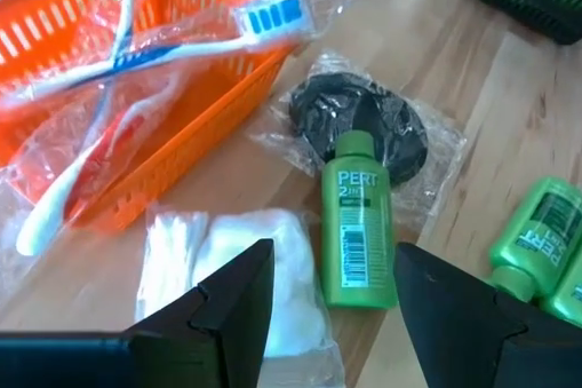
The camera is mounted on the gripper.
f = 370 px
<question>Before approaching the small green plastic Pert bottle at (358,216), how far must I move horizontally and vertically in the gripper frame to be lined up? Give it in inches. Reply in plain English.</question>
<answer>Move 0.8 in right and 0.8 in down.</answer>
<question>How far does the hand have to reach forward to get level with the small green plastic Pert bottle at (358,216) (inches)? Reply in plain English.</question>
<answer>Estimated 3.4 in.</answer>
